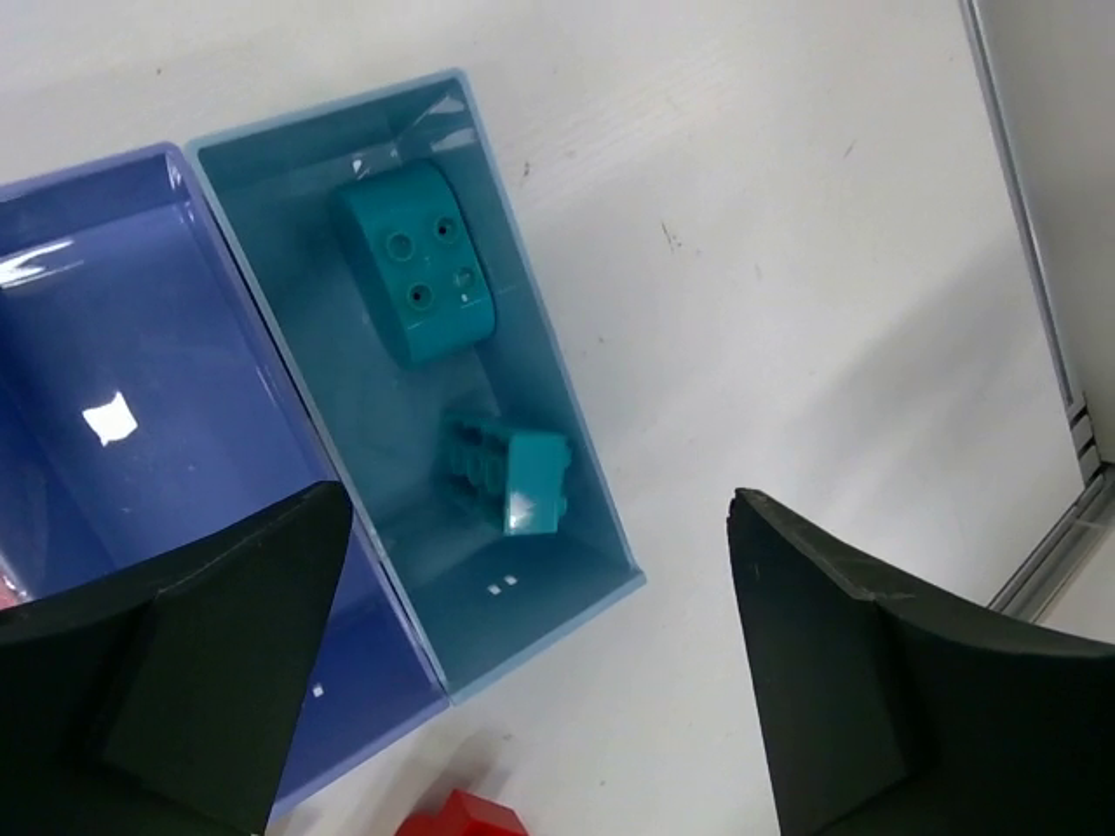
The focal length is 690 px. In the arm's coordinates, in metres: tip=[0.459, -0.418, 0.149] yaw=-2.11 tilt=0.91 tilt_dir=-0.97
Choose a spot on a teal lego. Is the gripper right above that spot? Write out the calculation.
Teal lego: at (401, 227)
Going straight down, the gripper lands at: (390, 443)
Error right in the picture: about -0.007 m
Error up in the picture: about 0.072 m
Picture right, in the arm's axes = (cos(yaw), sin(yaw)) = (cos(-2.11), sin(-2.11)) = (-0.513, -0.858)
Picture up, in the arm's axes = (-sin(yaw), cos(yaw)) = (0.858, -0.513)
Move = error right * picture right + error up * picture up = -0.007 * (-0.513, -0.858) + 0.072 * (0.858, -0.513) = (0.065, -0.031) m
Target = tip + move = (0.459, -0.418) + (0.065, -0.031) = (0.524, -0.449) m
Length of the move = sqrt(0.065^2 + (-0.031)^2) = 0.072 m
Lined up (within 0.02 m)? 0.072 >= 0.02, so no
